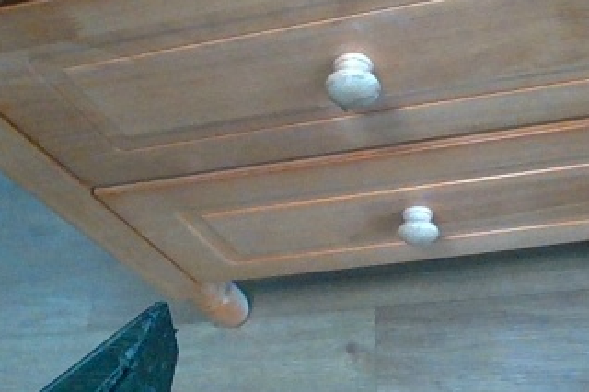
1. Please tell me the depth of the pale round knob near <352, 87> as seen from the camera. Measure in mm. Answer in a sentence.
The pale round knob near <352, 87> sits about 321 millimeters away.
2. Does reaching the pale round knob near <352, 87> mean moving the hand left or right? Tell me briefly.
From what I can see, left.
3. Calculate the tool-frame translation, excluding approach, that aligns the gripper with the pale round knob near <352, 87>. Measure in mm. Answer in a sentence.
In the gripper's frame, pointing the fingers straight at the pale round knob near <352, 87> calls for a shift of 30 millimeters to the left and 65 millimeters down.
